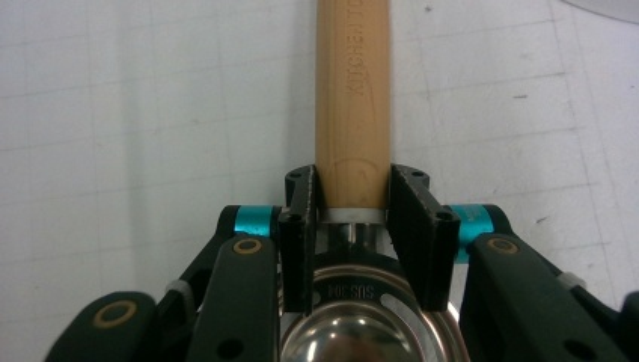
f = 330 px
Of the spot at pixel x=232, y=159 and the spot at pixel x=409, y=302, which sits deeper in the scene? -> The spot at pixel x=232, y=159
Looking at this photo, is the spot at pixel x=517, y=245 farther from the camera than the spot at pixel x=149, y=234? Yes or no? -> No
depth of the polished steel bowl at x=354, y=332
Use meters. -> Around 0.08m
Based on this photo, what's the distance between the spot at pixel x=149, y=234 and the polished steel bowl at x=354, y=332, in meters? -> Around 0.08m
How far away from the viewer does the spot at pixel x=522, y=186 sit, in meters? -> Around 0.11m
